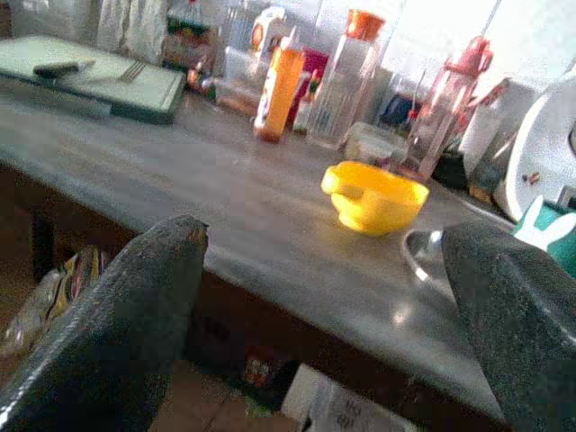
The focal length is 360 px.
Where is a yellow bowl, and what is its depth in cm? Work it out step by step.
Pixel: (376, 202)
Endpoints: (322, 182), (415, 217)
Size in pixels = √((415 - 322)² + (217 - 182)²) = 99 px
Actual size ≈ 10.5 cm
Distance from the camera = focal length · actual size / size in pixels = 360 · 10.5 / 99 = 38.2 cm
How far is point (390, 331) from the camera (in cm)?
28.1
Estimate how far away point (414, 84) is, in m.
0.829
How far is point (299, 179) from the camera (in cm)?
52.9
